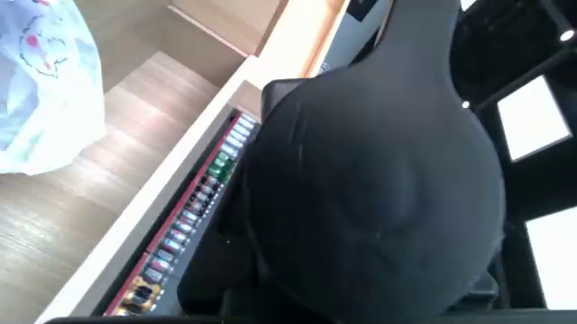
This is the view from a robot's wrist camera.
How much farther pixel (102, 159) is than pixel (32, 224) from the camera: 9.8 cm.
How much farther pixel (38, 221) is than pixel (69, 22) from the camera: 8.1 cm.
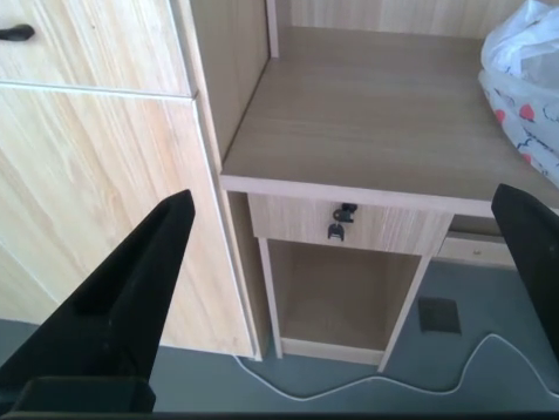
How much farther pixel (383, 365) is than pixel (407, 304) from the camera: 21.0 cm.
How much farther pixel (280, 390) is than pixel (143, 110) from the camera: 49.2 cm.
